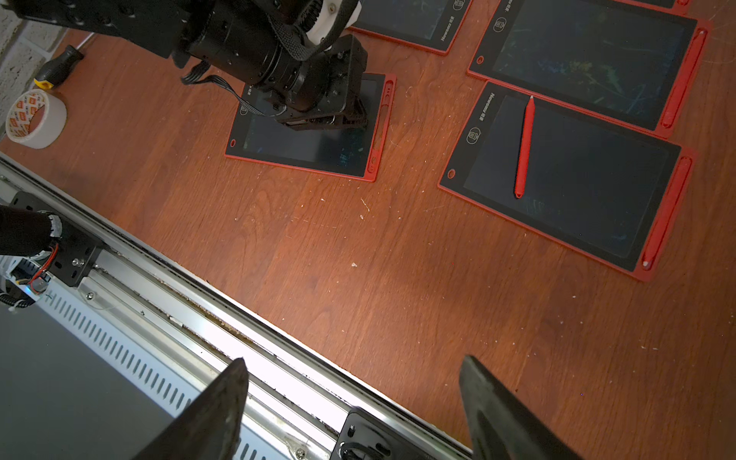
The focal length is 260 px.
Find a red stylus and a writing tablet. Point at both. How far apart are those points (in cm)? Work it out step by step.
Red stylus: pixel (530, 104), depth ≈ 30.3 cm
Writing tablet: pixel (415, 23), depth ≈ 34.3 cm
Difference across the image ≈ 17.4 cm
Depth difference = 34.3 − 30.3 = 4.0 cm
Distance = √(difference across the image² + depth difference²) = √(17.4² + 4.0²) = 17.9 cm
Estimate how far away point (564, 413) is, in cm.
25.0
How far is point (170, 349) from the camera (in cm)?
32.4
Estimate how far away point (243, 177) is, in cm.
34.8
